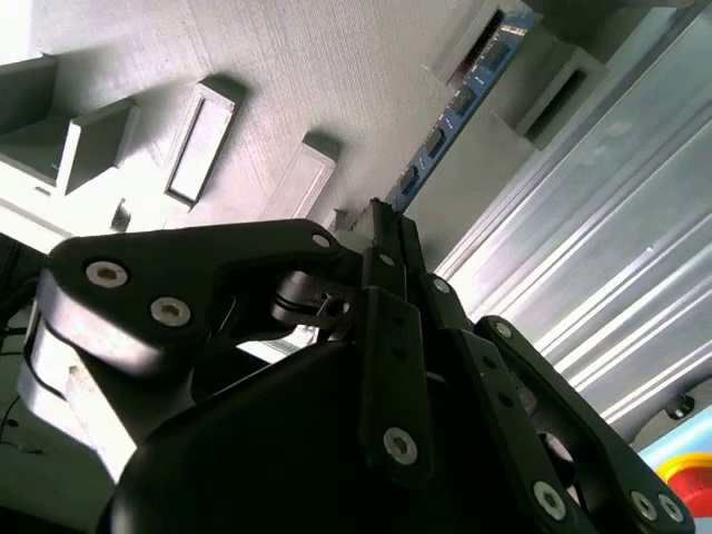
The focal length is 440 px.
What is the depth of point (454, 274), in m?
0.236
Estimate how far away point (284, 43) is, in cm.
17.5
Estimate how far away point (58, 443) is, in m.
1.555
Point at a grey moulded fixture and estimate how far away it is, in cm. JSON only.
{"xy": [216, 100], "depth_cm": 17.7}
